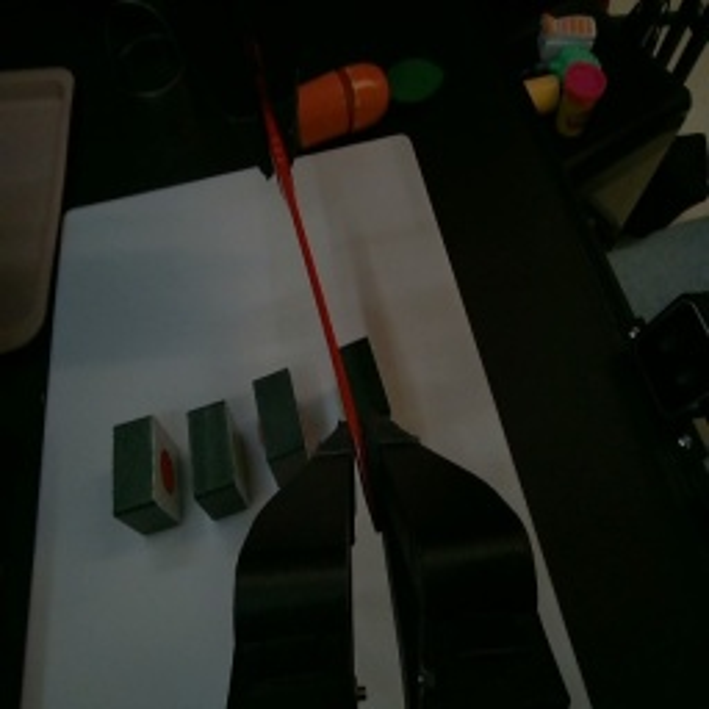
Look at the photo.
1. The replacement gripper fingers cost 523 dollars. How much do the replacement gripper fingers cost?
523 dollars
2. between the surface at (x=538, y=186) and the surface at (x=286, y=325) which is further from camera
Of the surface at (x=538, y=186) and the surface at (x=286, y=325), the camera is farther from the surface at (x=538, y=186).
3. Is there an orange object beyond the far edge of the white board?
Yes, there is a rounded orange object just past its far edge.
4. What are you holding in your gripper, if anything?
A long, thin red object
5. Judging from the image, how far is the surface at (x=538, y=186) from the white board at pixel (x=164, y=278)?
In the real scene, the surface at (x=538, y=186) and the white board at pixel (x=164, y=278) are separated by 27.8 cm, point to point.
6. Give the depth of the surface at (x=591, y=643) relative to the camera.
Looking through the camera, the surface at (x=591, y=643) is about 20.2 cm away.
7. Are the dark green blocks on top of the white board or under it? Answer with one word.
On
